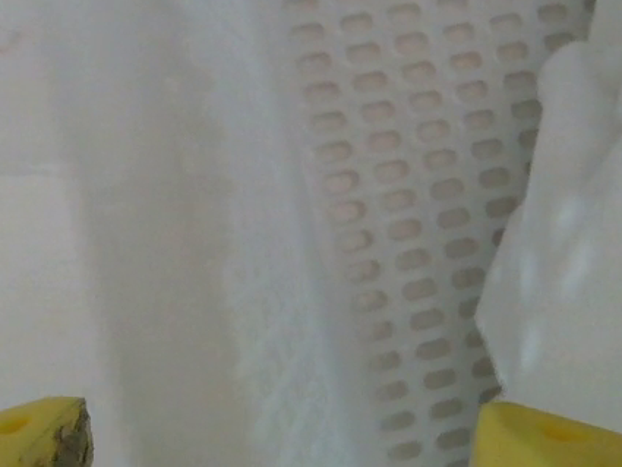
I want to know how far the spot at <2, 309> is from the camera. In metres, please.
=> The camera is 0.171 metres from the spot at <2, 309>.
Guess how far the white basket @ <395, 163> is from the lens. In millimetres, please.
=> The white basket @ <395, 163> sits about 185 millimetres away.
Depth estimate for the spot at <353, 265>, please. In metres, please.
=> 0.184 metres from the camera.
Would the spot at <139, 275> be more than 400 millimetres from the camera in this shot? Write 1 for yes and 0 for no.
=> 0
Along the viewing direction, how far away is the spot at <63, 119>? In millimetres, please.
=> It's about 173 millimetres away.
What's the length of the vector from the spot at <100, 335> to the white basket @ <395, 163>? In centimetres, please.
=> Close to 10.7 centimetres.
